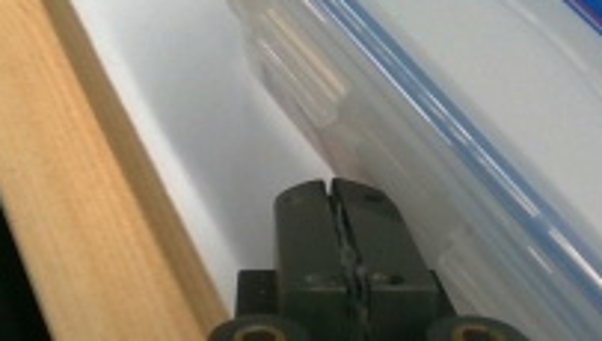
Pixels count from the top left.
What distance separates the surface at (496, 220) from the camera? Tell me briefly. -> Looking through the camera, the surface at (496, 220) is about 8.9 cm away.
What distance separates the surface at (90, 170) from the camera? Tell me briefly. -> Looking through the camera, the surface at (90, 170) is about 14.9 cm away.
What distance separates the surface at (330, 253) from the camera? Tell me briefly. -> Looking through the camera, the surface at (330, 253) is about 8.8 cm away.
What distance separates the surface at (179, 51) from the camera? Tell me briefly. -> Looking through the camera, the surface at (179, 51) is about 17.4 cm away.
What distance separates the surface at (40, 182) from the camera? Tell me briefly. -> Looking through the camera, the surface at (40, 182) is about 14.8 cm away.
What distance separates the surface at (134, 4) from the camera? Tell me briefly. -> Looking through the camera, the surface at (134, 4) is about 17.8 cm away.
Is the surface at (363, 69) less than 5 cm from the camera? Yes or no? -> No
